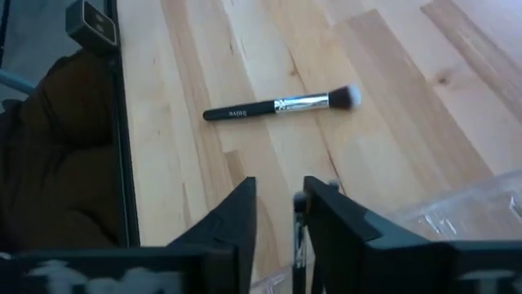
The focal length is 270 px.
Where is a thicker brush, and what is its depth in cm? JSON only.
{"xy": [343, 98], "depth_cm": 21.5}
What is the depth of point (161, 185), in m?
0.25
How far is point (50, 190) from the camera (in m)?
0.49
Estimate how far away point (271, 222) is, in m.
0.21
